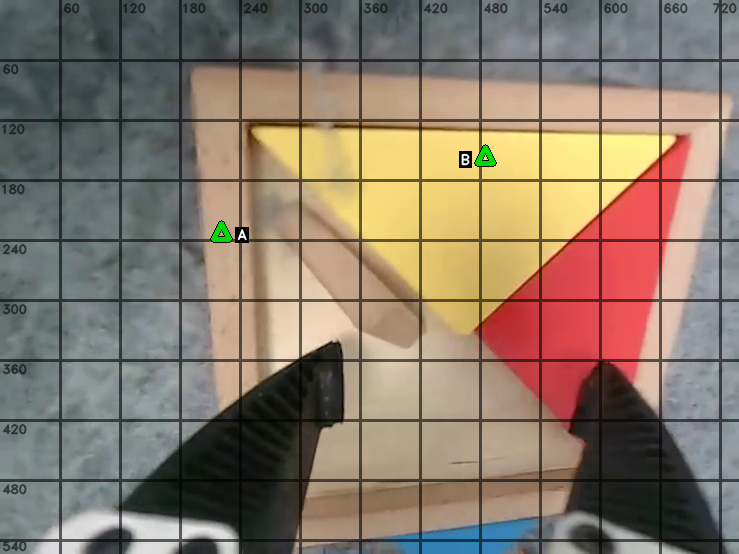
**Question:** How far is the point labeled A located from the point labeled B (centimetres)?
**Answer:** 6cm

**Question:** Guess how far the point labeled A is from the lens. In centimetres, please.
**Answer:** 11cm

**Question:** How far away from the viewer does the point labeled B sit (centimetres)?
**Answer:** 12cm

